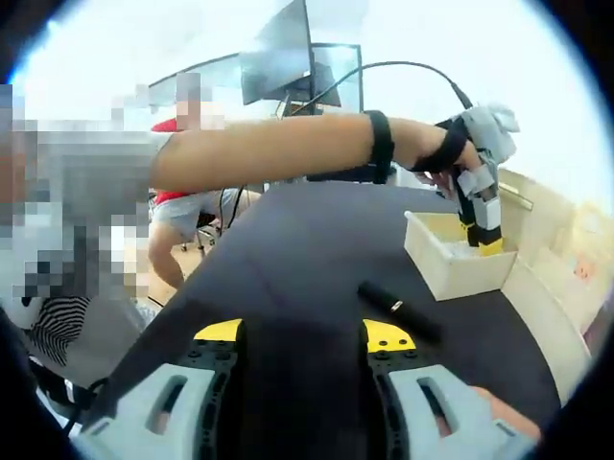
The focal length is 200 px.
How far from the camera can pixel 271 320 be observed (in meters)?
0.17

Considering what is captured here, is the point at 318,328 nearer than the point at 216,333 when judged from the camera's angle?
No

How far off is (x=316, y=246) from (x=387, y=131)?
0.610 ft

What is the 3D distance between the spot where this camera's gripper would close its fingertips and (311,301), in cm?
6.7

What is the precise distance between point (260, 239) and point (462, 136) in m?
0.31

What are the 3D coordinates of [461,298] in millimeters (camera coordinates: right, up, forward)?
(178, -79, 173)

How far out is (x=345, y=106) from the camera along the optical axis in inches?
83.21

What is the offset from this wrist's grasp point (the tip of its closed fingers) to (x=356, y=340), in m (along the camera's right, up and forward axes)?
(0.030, -0.036, 0.018)

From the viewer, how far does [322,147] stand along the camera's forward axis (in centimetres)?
17.6

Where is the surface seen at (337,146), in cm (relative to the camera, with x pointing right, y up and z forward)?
(2.8, 7.7, 17.5)

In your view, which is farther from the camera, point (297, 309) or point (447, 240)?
point (447, 240)

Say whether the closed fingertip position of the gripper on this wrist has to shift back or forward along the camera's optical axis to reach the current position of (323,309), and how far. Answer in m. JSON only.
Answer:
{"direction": "forward", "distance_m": 0.054}

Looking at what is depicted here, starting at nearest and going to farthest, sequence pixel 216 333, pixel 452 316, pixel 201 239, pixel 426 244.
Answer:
pixel 216 333 < pixel 452 316 < pixel 426 244 < pixel 201 239

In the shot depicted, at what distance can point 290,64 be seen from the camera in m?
0.52

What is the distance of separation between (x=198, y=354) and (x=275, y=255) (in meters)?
0.21

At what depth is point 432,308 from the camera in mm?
169

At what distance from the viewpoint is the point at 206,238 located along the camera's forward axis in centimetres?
185.8

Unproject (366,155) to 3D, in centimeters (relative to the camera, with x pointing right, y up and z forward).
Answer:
(5.7, 7.1, 18.1)

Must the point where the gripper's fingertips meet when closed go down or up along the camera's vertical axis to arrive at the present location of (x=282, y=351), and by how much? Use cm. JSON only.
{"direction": "down", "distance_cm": 4.0}

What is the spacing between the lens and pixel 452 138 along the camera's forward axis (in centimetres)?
14.6

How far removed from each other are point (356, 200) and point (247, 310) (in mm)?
411

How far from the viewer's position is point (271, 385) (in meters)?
0.11

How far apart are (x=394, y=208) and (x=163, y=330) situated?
49.7cm

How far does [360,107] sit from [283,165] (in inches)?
96.58

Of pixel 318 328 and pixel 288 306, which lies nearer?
pixel 318 328

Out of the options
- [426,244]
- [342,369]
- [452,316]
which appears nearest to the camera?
[342,369]

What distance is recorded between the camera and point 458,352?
0.11m
